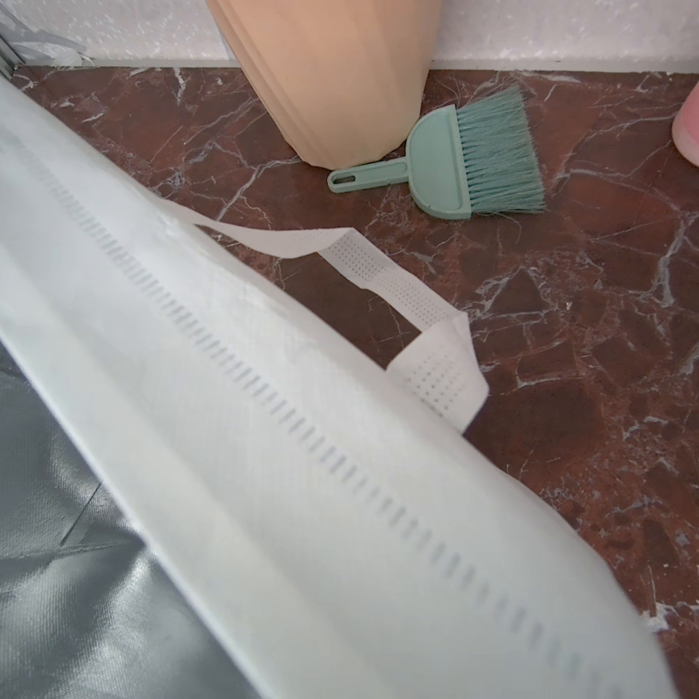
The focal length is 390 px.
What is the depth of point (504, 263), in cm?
34.5
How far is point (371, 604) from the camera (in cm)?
8.7
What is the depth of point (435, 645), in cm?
8.2
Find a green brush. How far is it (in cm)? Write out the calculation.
Location: (469, 170)
Opposite edges: (354, 190), (533, 148)
Apparent size = sqrt((533 - 354)^2 + (190 - 148)^2) = 184 px
Real size ≈ 16.9 cm
Distance = focal length * real size / apparent size = 390 * 16.9 / 184 = 35.8 cm
